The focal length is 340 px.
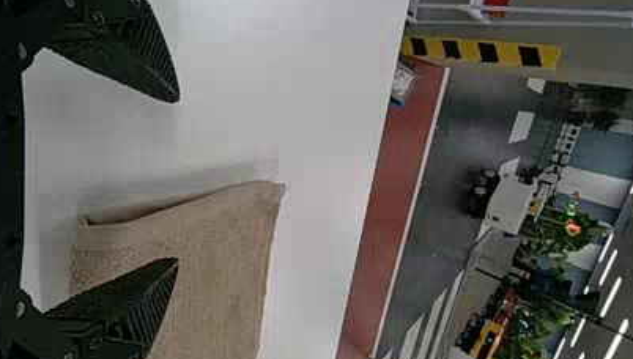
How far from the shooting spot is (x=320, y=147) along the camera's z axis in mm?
364

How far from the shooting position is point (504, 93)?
4519 millimetres

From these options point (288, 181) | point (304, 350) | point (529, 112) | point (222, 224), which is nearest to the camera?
point (222, 224)

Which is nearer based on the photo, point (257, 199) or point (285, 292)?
point (257, 199)

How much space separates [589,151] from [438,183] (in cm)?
1125.6

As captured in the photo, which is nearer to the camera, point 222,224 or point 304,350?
point 222,224

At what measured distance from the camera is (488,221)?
4.580 meters

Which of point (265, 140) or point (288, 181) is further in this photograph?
point (288, 181)

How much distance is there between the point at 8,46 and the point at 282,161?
235mm

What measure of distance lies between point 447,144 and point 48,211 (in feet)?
11.296

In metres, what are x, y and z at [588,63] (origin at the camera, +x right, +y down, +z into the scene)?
(1.199, -0.512, 1.513)

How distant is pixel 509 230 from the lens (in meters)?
4.425

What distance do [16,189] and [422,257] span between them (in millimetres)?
3976

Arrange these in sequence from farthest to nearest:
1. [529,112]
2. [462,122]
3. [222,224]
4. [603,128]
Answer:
[603,128] → [529,112] → [462,122] → [222,224]

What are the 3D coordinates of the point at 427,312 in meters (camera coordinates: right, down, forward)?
(1.562, 1.875, 4.807)

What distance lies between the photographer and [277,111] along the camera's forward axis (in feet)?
0.981

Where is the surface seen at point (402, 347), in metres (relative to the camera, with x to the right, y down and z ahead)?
(1.080, 2.113, 4.290)

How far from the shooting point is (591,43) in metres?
1.486

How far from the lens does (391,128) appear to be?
7.413ft

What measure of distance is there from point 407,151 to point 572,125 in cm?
1232.8

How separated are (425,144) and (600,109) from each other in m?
11.968

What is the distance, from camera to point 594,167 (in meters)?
11.330

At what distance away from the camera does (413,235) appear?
3302 mm
